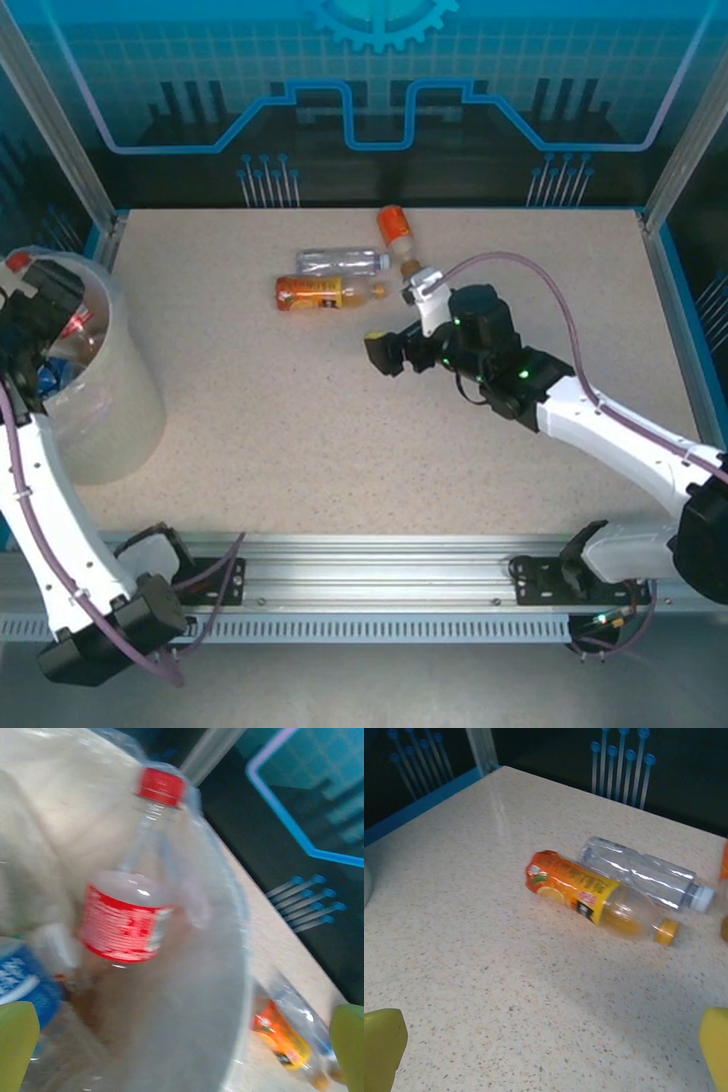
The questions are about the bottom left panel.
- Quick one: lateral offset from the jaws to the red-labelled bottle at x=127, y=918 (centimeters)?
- Left: 4 cm
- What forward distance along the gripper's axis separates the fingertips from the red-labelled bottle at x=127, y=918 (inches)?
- 4 in
